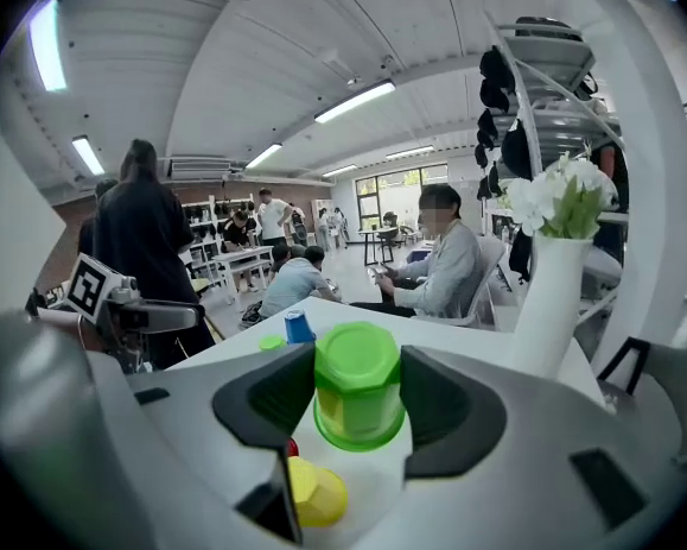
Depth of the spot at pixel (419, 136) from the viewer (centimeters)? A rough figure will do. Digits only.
297

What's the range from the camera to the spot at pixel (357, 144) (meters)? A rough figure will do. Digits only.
3.63

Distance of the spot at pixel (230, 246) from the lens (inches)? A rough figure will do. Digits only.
105

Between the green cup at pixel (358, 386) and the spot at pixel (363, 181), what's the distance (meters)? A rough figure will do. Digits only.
5.63

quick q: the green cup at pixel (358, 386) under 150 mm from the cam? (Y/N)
Y

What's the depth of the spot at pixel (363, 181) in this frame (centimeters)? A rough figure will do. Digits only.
489

